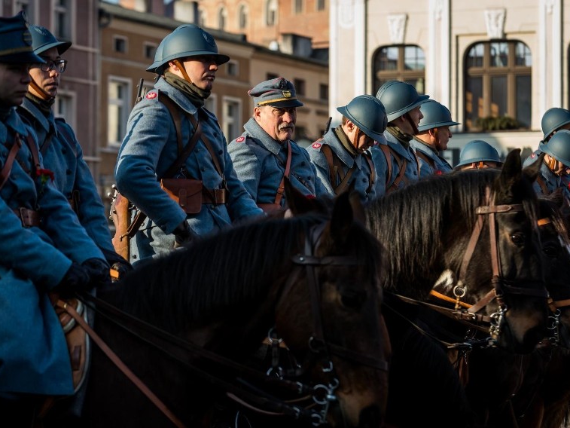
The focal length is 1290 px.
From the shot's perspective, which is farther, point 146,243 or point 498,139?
point 498,139

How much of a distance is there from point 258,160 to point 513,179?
2.16 metres

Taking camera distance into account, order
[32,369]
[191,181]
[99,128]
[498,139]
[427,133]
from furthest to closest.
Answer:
[99,128] > [498,139] > [427,133] > [191,181] > [32,369]

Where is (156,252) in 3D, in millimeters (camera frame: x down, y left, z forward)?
(223, 751, 7583)

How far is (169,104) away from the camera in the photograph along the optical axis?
24.4ft

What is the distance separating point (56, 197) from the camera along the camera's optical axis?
580cm

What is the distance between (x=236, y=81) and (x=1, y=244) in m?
50.4

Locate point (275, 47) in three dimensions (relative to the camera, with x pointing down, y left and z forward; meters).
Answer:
(-7.88, 0.43, 61.06)

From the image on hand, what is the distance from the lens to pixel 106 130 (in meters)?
48.8

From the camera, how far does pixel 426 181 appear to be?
23.5 feet

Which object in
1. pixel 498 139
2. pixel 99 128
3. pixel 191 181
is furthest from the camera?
pixel 99 128

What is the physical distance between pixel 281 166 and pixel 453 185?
194cm

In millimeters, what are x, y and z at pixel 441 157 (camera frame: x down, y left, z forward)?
(-517, -1424, 11763)

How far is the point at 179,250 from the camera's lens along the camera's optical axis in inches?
210

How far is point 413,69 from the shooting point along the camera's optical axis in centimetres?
3873

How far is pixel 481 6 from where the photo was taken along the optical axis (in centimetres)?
3787

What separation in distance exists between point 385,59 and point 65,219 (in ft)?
111

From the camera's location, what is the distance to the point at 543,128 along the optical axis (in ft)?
45.3

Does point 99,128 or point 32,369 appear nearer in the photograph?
point 32,369

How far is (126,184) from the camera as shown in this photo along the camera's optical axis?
6966mm

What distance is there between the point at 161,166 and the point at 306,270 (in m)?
2.65

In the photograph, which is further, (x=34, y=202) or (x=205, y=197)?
(x=205, y=197)

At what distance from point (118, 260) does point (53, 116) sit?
35.1 inches
